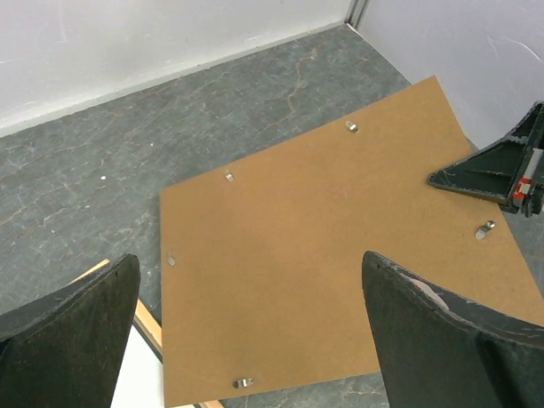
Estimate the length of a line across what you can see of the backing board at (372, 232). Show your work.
Actual size ≈ 40.1 cm
Edges: (162, 285), (490, 203)
Size in the image = √((490 - 162)² + (285 - 203)²) = 338 px
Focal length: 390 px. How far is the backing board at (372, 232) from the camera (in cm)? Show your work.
Distance from the camera = focal length × actual size / size in the image = 390 × 40.1 / 338 = 46.3 cm
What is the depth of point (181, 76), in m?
0.733
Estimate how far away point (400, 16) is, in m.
0.809
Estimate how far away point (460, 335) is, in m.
0.077
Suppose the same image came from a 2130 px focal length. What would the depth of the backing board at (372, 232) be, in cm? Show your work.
Distance from the camera = focal length × actual size / size in the image = 2130 × 40.1 / 338 = 252.7 cm
